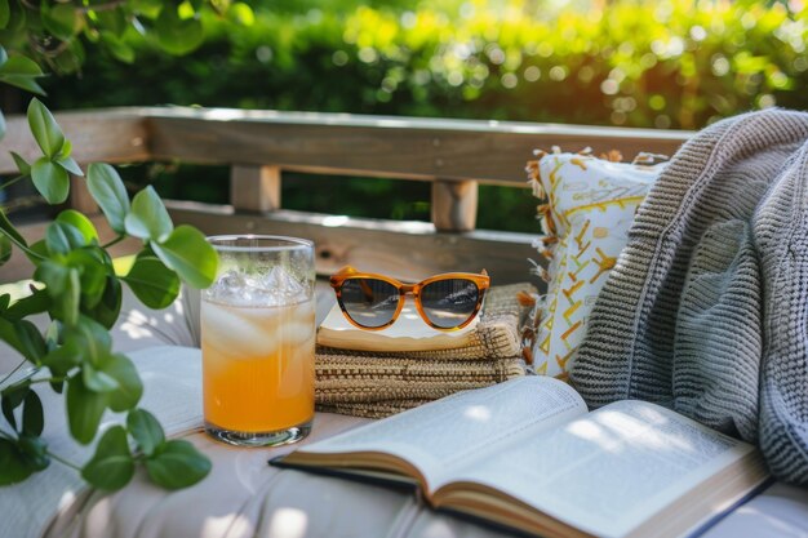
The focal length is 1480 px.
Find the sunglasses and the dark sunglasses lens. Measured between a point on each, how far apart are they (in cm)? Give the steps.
Sunglasses: at (427, 294), depth ≈ 133.7 cm
Dark sunglasses lens: at (449, 302), depth ≈ 133.5 cm
Difference in the image plane ≈ 2.1 cm
Depth difference = 133.7 - 133.5 = 0.2 cm
Straight-line distance = √(difference in the image plane² + depth difference²) = √(2.1² + 0.2²) = 2.1 cm
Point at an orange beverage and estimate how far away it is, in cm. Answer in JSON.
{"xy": [258, 341], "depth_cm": 118.6}
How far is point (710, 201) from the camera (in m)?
1.369
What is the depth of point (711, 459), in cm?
117.3
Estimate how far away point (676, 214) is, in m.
1.356
